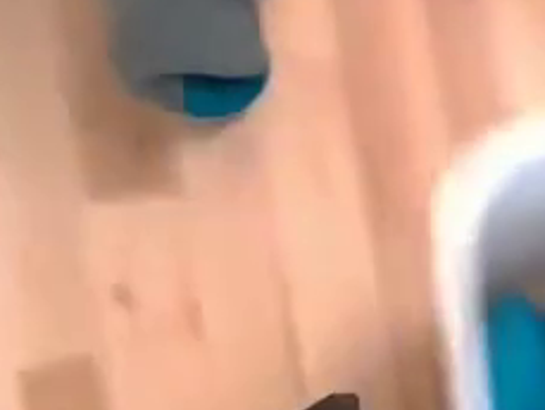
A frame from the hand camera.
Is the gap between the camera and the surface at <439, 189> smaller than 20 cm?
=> No
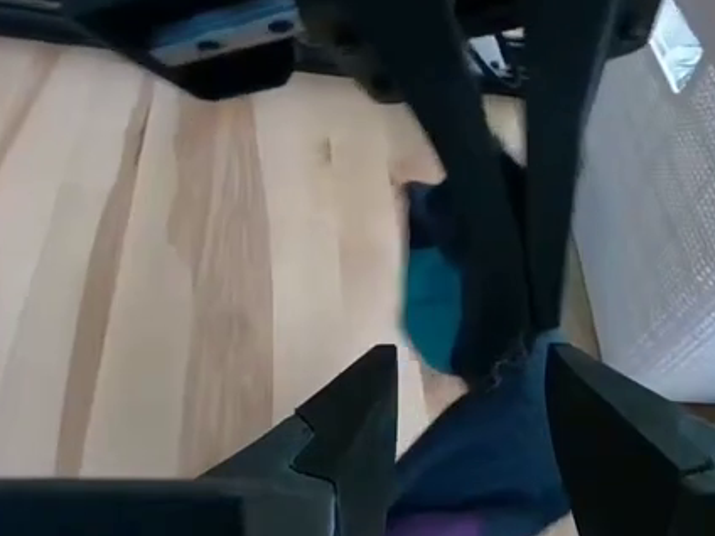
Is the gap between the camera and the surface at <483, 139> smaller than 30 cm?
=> Yes
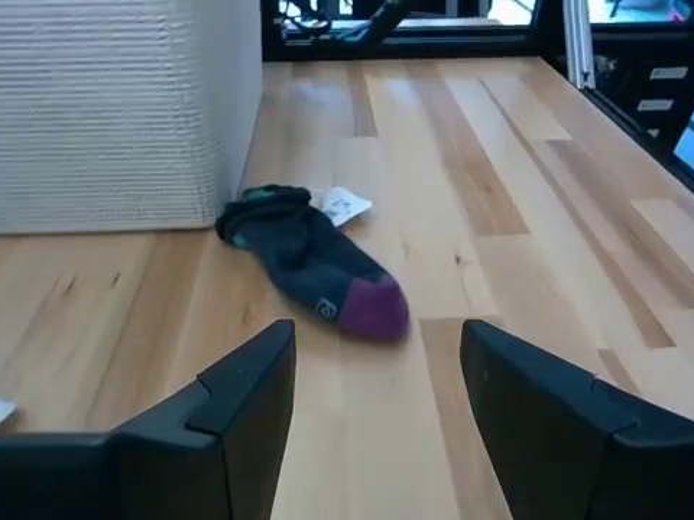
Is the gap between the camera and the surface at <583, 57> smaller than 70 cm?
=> Yes
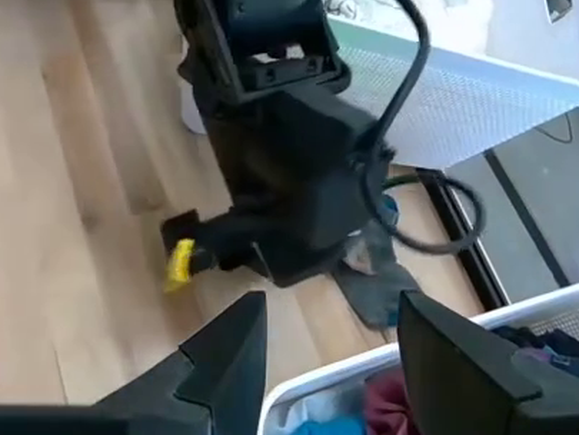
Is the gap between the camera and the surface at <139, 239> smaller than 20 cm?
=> No
